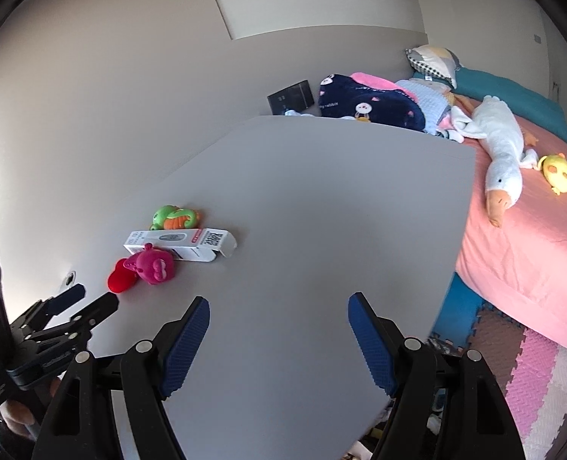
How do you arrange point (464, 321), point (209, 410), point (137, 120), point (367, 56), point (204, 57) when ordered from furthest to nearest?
point (367, 56), point (464, 321), point (204, 57), point (137, 120), point (209, 410)

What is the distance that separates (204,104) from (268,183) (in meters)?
0.287

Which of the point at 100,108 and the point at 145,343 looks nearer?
the point at 145,343

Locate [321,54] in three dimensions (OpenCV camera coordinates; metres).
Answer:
(0.126, -0.576, 0.596)

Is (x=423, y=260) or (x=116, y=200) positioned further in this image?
(x=116, y=200)

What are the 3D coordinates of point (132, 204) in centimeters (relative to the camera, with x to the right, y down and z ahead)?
(-30.2, -5.3, 39.4)

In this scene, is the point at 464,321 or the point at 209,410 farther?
the point at 464,321

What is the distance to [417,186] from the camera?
0.227 m

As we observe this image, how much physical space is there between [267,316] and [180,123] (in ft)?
1.387

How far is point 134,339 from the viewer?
0.598ft

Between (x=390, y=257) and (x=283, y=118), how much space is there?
0.409 metres

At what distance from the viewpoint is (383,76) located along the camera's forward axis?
3.072ft

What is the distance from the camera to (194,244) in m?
0.214

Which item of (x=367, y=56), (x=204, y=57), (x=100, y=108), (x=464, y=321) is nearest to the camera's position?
(x=100, y=108)

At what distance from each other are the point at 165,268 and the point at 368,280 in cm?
19.2

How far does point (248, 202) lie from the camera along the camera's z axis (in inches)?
11.15

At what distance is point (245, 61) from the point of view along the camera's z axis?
1.463 ft

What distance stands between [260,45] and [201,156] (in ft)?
1.097

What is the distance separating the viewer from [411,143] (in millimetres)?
287

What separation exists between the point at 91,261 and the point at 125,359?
38.6cm

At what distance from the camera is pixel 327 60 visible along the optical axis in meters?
0.627

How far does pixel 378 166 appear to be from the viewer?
266 mm

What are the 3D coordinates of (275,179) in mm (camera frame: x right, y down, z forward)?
(-10, -67, 303)
